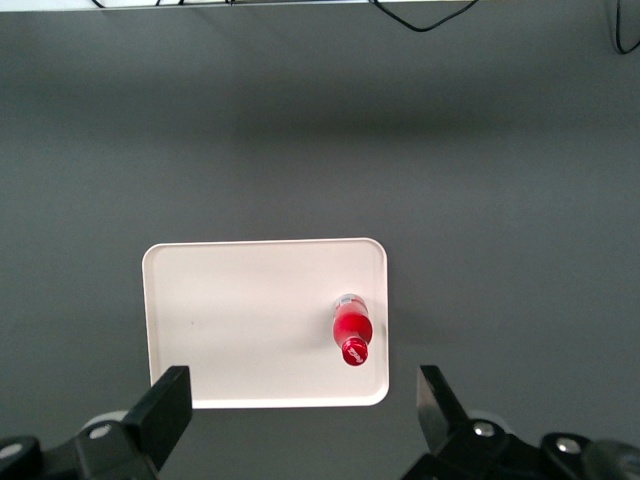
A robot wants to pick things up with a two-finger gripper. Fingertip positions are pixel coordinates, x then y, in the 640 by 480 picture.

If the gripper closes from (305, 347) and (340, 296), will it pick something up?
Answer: No

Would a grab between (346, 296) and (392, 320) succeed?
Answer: No

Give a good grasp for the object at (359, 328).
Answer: [[328, 342], [372, 334]]

